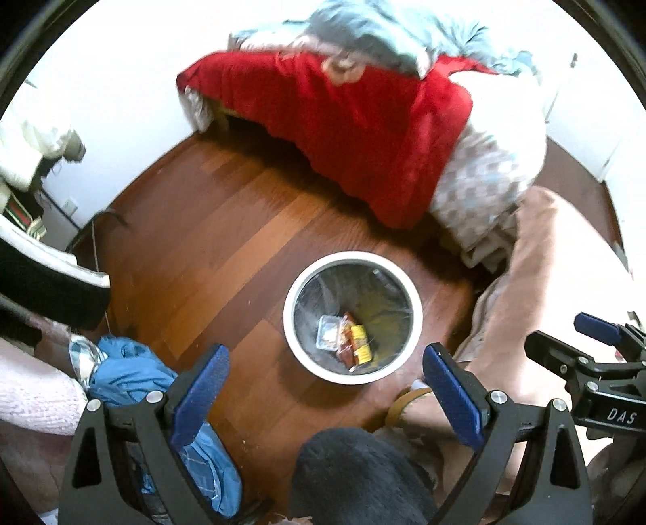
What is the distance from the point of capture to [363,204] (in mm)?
897

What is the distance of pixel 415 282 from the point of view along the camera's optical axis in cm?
75.2

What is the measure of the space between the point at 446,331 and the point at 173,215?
115.9cm

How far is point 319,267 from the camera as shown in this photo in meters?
0.473

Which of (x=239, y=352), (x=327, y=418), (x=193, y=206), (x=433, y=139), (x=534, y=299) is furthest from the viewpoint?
(x=193, y=206)

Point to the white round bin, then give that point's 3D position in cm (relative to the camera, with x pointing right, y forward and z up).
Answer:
(352,318), at (7.4, 65.9, -12.0)

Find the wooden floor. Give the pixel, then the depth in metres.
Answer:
[226,258], 0.814 metres

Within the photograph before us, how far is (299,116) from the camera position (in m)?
0.686

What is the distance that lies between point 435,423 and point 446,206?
0.523 metres

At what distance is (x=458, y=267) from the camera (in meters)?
0.766

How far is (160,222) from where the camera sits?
917 millimetres

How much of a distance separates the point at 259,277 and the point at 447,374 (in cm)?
74.2

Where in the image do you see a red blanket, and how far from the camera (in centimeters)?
(355,133), 60.9 centimeters

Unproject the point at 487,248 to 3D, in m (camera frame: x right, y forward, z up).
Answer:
(0.475, 0.614, 0.077)

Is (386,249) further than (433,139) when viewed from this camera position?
Yes

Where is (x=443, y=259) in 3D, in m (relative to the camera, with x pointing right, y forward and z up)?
(0.403, 0.782, 0.049)

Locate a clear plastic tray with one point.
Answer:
(328, 331)

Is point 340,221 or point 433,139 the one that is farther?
point 340,221

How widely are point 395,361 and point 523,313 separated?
9.20 inches

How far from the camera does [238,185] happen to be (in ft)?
3.222

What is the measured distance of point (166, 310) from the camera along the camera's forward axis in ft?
2.398

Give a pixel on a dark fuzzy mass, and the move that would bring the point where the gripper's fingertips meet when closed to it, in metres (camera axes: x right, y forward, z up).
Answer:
(355, 476), offset (0.029, 0.045, -0.156)

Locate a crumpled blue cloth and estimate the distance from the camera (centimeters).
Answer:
(133, 375), 42.3 centimeters
